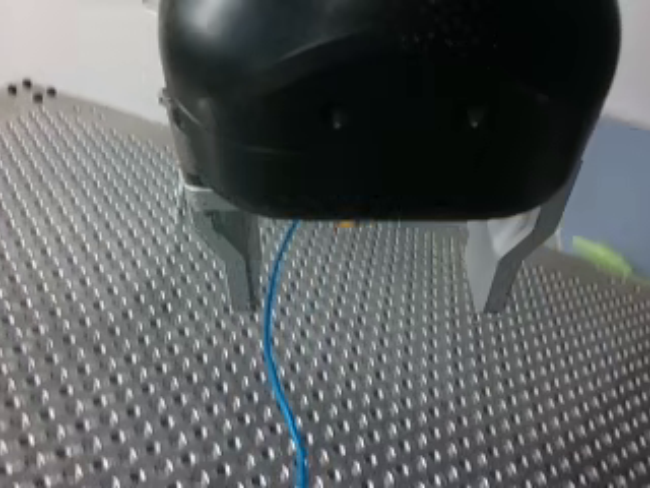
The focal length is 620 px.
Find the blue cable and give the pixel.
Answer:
(269,334)

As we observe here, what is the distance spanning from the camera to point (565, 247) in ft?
2.48

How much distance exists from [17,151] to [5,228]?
0.14m

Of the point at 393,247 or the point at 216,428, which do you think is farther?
the point at 393,247

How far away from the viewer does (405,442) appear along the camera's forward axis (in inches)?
15.20

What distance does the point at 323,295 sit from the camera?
1.649 feet

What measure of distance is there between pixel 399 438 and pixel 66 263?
0.26 metres

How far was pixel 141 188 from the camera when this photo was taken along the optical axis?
0.57 meters

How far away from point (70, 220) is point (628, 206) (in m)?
0.77

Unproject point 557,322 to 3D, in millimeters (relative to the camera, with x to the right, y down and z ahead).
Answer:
(215, 73, 574)

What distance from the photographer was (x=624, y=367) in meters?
0.54

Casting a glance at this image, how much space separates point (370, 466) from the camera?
1.183 ft

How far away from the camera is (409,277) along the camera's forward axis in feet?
1.87

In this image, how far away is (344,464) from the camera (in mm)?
356

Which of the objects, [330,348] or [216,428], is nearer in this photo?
[216,428]

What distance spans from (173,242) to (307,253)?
11.9 cm

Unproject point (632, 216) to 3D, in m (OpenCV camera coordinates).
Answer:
(0.442, -0.039, 0.897)

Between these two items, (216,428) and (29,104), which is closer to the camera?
(216,428)
